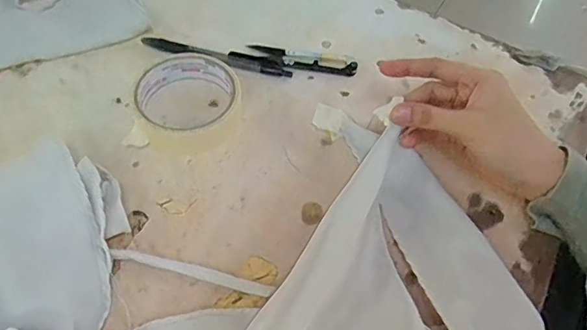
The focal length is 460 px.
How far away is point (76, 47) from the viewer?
423mm

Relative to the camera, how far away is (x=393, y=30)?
46.4 cm

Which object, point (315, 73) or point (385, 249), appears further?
point (315, 73)

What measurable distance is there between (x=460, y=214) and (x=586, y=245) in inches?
3.83

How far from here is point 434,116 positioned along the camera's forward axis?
1.121 ft

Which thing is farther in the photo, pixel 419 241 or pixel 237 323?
pixel 419 241

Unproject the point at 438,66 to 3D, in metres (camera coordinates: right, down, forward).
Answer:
(0.113, -0.076, 0.360)

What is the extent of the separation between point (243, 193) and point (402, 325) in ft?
0.483

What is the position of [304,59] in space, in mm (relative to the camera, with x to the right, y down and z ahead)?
(10, -98, 429)

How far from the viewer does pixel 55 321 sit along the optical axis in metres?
0.277

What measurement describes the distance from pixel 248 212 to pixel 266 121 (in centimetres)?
8.8

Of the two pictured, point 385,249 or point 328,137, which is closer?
point 385,249

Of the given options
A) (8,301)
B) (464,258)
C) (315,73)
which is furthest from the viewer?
(315,73)

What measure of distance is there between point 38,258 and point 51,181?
5.6 cm

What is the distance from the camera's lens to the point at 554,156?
325 millimetres

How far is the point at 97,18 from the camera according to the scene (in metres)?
0.443

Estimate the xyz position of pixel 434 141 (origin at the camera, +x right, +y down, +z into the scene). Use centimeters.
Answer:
(11.6, -1.9, 38.4)

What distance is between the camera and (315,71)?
0.424 meters

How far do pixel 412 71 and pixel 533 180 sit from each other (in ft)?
0.393

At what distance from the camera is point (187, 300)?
0.304 m

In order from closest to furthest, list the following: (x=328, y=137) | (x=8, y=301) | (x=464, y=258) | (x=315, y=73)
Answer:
1. (x=8, y=301)
2. (x=464, y=258)
3. (x=328, y=137)
4. (x=315, y=73)

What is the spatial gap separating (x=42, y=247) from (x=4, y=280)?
2.8 cm

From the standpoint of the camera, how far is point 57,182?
0.323 m
